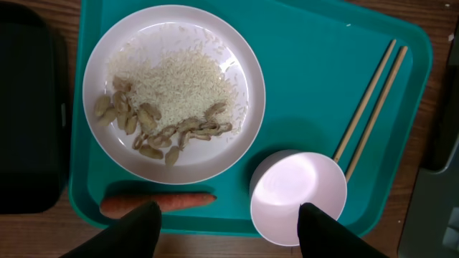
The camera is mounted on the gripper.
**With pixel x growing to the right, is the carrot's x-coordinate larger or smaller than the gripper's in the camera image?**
smaller

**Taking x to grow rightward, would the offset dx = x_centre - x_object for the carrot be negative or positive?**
positive

